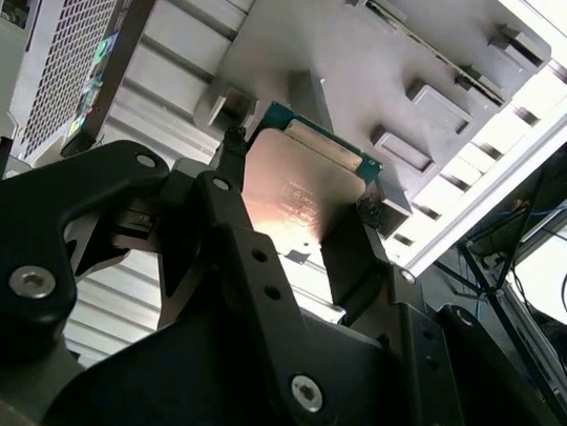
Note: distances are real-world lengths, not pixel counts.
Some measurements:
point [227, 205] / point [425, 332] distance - 5 cm.
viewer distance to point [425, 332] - 9 cm.
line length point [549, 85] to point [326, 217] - 30 cm.
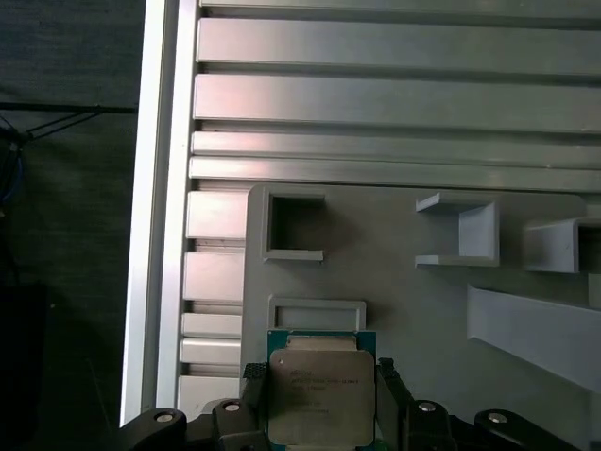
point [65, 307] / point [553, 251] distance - 119 cm.
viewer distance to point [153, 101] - 25 cm.
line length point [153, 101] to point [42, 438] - 121 cm.
